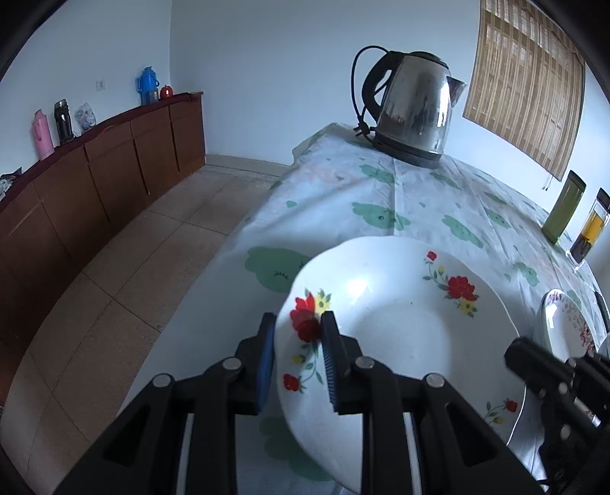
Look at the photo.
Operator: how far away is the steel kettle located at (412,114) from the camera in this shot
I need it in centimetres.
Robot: About 34.7 cm.
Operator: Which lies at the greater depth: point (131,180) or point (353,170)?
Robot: Point (131,180).
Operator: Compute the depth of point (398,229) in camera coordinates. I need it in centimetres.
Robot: About 22.8 cm.
